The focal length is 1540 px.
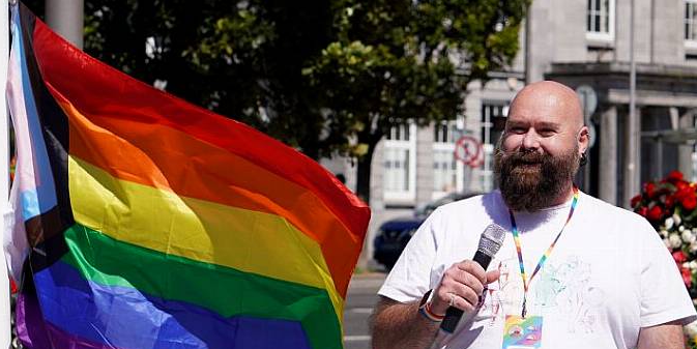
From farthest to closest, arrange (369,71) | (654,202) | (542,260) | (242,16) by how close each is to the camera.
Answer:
(369,71) → (242,16) → (654,202) → (542,260)

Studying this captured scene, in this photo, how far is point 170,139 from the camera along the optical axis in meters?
4.86

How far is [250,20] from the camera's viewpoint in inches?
589

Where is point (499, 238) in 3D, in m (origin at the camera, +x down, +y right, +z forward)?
(0.16, 0.38, 3.84)

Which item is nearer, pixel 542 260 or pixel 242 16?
pixel 542 260

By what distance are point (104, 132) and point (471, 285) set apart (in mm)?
1593

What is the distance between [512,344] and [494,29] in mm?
29006

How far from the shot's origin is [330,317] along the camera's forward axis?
4.73 m

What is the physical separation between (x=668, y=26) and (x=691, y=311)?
48.0 m

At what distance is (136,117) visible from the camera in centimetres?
484

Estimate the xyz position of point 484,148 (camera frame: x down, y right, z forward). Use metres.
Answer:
(-0.79, 4.14, 47.02)

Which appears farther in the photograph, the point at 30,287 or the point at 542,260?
the point at 30,287

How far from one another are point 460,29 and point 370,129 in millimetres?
2736

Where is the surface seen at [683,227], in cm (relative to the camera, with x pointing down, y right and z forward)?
(37, 235, 1083)

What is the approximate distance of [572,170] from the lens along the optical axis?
13.3 ft

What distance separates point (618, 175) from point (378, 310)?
45635 mm

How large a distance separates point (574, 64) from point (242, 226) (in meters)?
43.4

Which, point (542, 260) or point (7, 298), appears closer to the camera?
point (542, 260)

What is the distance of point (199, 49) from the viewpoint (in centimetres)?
1389

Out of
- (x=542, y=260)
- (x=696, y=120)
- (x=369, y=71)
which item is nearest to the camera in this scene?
(x=542, y=260)

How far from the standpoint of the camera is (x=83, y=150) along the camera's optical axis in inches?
188

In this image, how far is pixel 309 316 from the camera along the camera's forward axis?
4.74 m

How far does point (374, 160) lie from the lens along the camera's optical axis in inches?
1733
